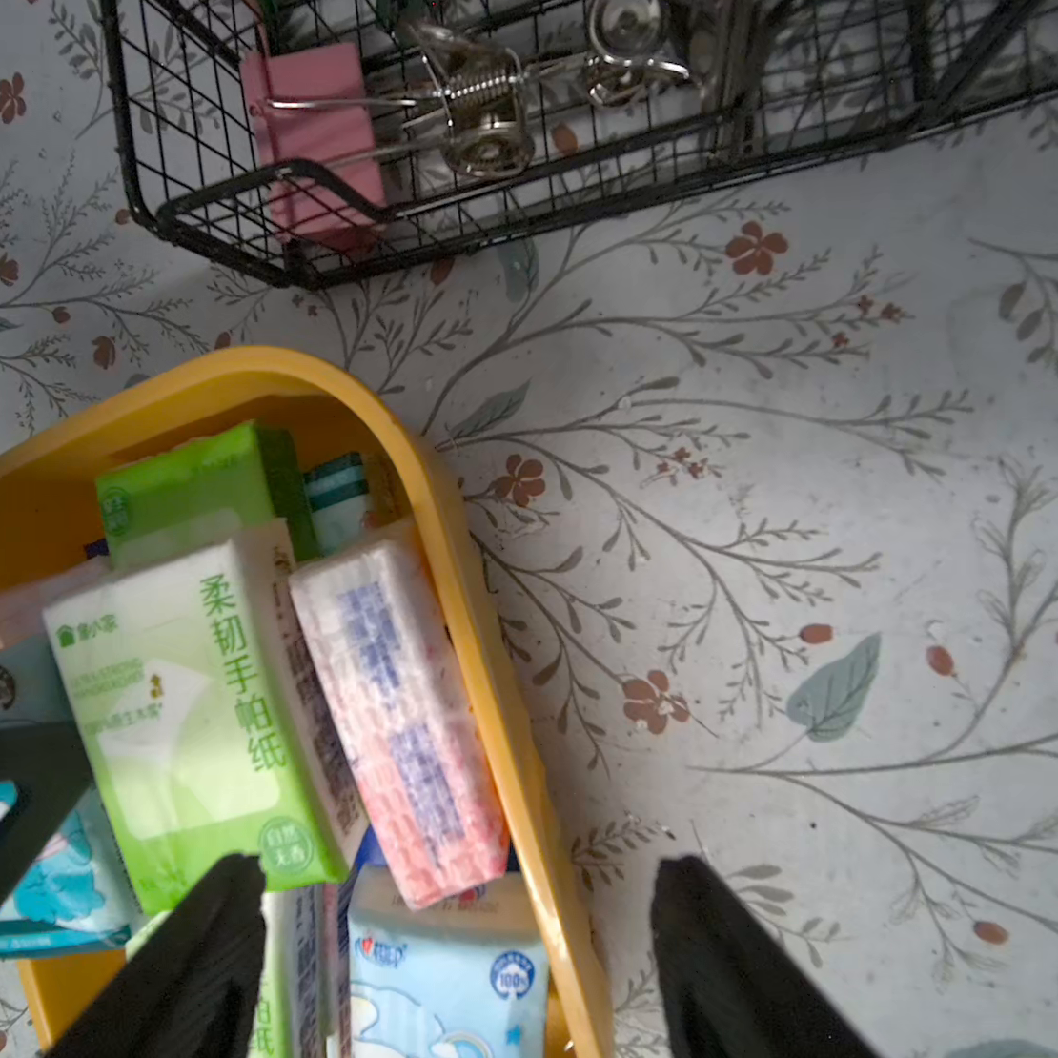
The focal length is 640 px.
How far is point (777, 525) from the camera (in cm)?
19.0
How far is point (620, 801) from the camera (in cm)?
20.9
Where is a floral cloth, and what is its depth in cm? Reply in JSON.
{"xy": [928, 449], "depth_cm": 17.8}
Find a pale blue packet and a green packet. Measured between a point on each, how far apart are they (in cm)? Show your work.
Pale blue packet: at (452, 969), depth ≈ 16.1 cm
Green packet: at (217, 759), depth ≈ 14.3 cm
Difference in the image plane ≈ 7.6 cm
Depth difference = 16.1 - 14.3 = 1.8 cm
Straight-line distance = sqrt(difference in the image plane^2 + depth difference^2) = sqrt(7.6^2 + 1.8^2) = 7.8 cm
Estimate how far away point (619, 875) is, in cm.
21.1
